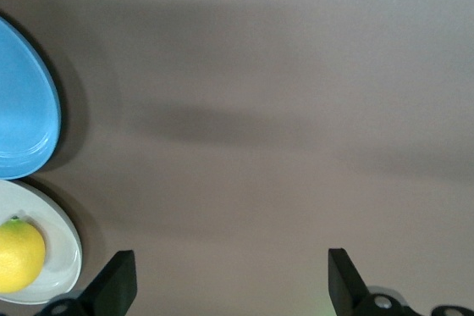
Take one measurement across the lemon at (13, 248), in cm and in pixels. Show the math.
Physical size ≈ 8.7 cm
Opposite edges: (13, 218), (13, 292)
Apparent size = 292 − 218 = 74 px
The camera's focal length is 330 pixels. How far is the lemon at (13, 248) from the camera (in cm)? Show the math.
Distance from the camera = focal length × physical size / apparent size = 330 × 8.7 / 74 = 38.8 cm
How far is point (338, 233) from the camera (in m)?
0.371
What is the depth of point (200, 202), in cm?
37.6
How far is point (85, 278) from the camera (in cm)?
45.6
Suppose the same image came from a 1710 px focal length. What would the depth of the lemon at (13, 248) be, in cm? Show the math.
Distance from the camera = focal length × physical size / apparent size = 1710 × 8.7 / 74 = 201.0 cm
